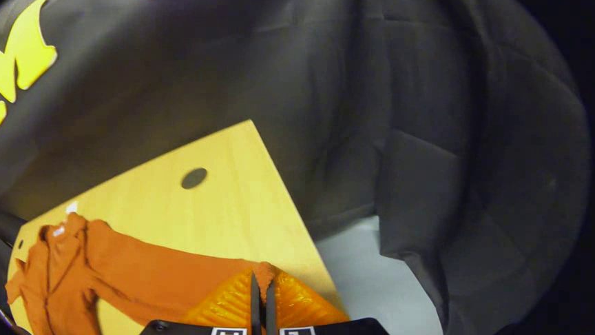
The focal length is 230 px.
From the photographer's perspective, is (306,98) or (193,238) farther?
(306,98)

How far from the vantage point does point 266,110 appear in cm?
49.5

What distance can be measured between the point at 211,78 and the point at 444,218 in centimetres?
76.0

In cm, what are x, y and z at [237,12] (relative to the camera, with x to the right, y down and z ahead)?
(-10.2, -35.3, 32.6)

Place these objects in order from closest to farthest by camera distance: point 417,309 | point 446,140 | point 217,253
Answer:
point 217,253, point 446,140, point 417,309

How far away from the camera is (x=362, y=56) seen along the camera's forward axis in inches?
19.21

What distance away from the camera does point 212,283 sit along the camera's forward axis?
0.195 metres

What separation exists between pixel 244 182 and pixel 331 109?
1.142 feet

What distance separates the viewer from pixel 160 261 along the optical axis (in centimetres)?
22.3

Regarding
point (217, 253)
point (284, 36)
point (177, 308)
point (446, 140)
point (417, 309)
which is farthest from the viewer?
point (417, 309)

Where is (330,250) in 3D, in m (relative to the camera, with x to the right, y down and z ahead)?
(0.168, 0.445, 0.988)

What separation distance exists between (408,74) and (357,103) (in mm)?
173

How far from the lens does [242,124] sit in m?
0.482

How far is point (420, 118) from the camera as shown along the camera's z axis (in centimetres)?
50.9

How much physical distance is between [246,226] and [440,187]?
55.8 cm

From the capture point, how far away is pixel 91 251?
0.228 meters

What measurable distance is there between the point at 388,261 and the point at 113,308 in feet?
3.346

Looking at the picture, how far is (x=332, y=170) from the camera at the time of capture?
0.687m

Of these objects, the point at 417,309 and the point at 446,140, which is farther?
the point at 417,309

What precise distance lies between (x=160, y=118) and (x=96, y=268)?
0.364 meters

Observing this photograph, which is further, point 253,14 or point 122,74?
point 253,14

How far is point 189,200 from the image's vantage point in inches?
12.05

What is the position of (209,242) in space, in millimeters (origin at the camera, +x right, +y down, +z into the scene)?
(-104, 105, 240)
